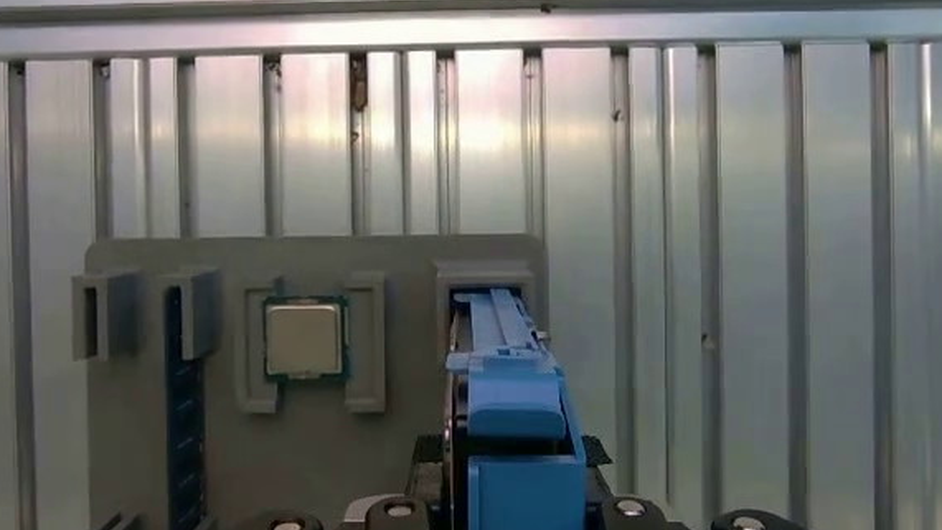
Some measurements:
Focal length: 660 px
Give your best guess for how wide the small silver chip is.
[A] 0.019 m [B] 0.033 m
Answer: [B] 0.033 m
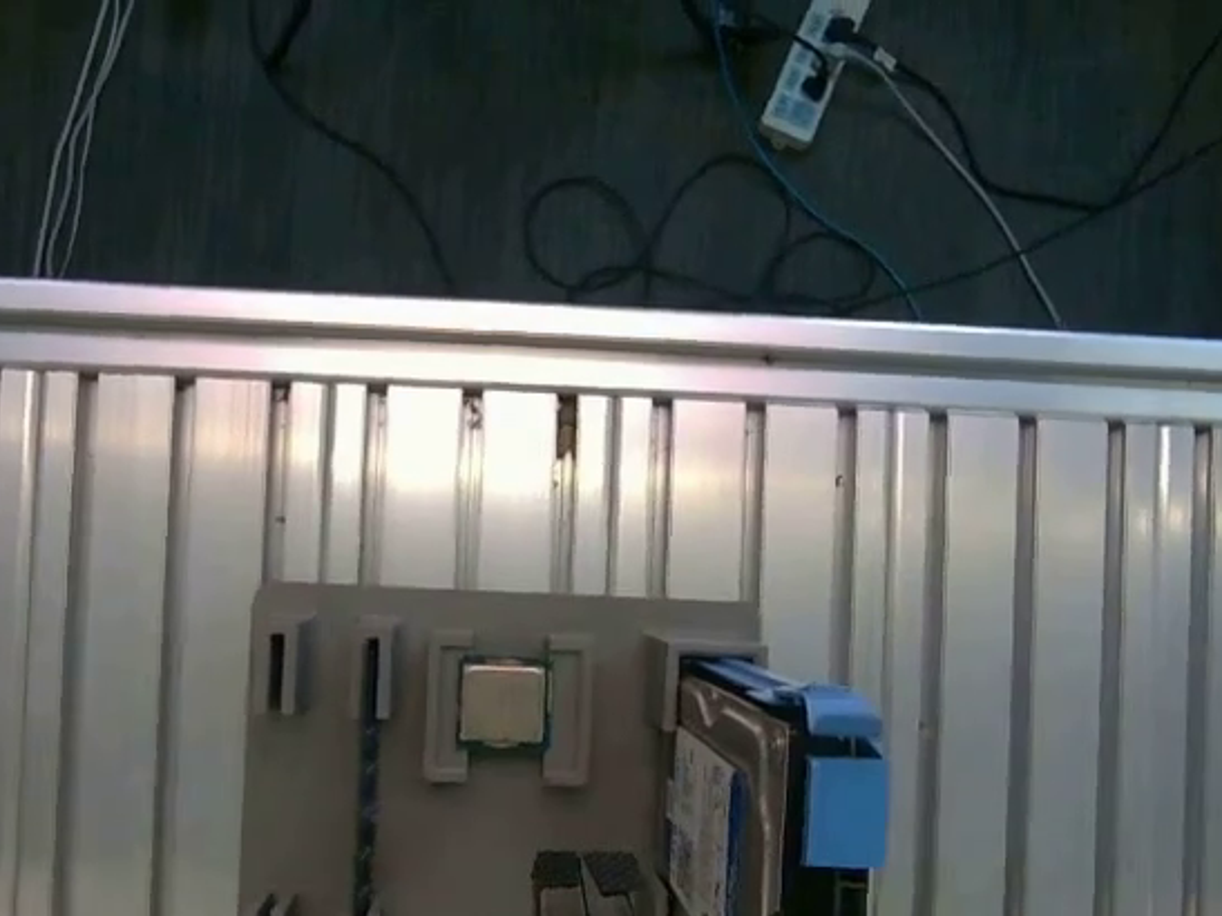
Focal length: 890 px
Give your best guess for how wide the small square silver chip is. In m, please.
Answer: 0.033 m
